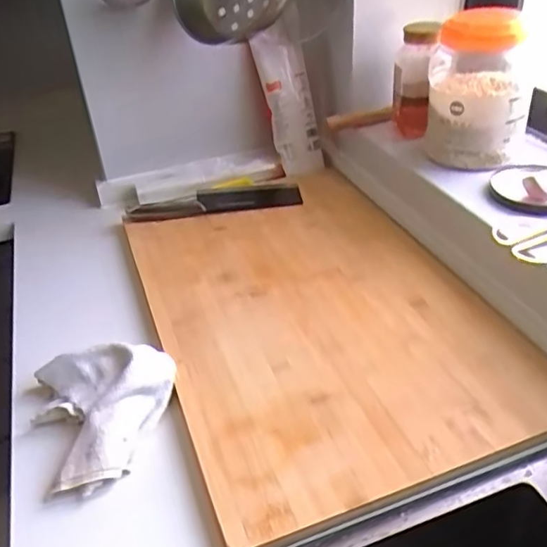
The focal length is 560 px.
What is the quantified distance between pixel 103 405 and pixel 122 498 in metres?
0.096

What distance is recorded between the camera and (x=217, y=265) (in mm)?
847

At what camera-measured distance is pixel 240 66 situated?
974mm

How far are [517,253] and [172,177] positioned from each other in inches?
24.76

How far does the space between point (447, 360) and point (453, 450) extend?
121mm

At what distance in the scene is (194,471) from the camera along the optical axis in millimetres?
612

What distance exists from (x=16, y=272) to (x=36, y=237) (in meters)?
0.098

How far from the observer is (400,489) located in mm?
517

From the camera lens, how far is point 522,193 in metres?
0.739

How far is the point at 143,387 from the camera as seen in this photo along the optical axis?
0.617 metres

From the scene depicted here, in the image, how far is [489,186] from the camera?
2.490ft

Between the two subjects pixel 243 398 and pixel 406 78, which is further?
pixel 406 78

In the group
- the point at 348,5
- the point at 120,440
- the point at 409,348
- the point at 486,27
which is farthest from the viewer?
the point at 348,5

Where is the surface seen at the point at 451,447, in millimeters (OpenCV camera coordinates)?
(172, 168, 544)

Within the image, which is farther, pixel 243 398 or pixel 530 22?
pixel 530 22

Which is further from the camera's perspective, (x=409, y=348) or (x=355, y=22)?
(x=355, y=22)

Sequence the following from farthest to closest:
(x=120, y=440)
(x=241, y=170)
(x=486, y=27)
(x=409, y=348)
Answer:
(x=241, y=170) > (x=486, y=27) > (x=409, y=348) > (x=120, y=440)

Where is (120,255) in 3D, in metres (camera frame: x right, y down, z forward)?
(-0.277, -0.032, 1.015)

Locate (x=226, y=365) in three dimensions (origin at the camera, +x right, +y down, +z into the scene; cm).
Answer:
(-5.4, 10.5, 64.1)

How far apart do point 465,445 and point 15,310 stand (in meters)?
0.938

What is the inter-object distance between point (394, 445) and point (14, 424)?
41.7 centimetres

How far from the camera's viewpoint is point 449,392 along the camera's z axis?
595 mm

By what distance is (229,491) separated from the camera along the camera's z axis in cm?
52.5
